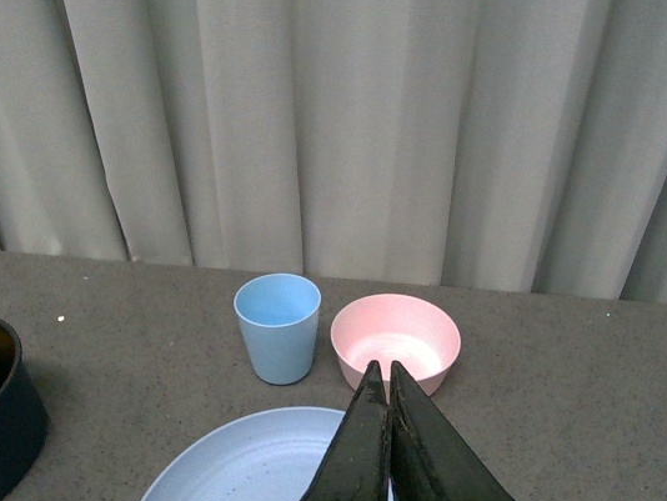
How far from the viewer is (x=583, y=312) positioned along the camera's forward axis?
0.56 meters

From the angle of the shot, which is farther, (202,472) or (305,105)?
(305,105)

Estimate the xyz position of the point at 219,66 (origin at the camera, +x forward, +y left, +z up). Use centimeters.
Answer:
(48.2, 11.0, 17.7)

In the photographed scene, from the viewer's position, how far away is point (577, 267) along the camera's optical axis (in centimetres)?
60.1

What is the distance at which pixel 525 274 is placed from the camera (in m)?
0.60

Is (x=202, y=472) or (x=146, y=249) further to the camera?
(x=146, y=249)

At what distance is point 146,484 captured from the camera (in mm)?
376

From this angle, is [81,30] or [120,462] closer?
[120,462]

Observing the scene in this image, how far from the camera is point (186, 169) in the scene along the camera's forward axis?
58.2 centimetres

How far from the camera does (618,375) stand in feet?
1.57

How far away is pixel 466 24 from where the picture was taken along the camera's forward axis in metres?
0.47

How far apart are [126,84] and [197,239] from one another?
202mm

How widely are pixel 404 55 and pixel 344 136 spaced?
0.10 m

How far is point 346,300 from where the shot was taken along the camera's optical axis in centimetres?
57.8

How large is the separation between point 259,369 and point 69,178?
334 millimetres

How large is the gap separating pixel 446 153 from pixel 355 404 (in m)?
0.48

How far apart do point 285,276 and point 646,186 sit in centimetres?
38.3

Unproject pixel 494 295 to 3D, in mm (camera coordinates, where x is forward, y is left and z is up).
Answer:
(589, -190, -54)

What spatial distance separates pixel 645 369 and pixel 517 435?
172 millimetres

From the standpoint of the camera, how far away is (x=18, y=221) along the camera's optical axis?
640 millimetres

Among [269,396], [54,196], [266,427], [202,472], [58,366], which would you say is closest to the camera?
[202,472]

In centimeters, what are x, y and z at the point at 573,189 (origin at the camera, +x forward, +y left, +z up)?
(56.7, -27.4, 7.0)

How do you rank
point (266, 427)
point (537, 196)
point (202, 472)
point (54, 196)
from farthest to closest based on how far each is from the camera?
point (54, 196), point (537, 196), point (266, 427), point (202, 472)
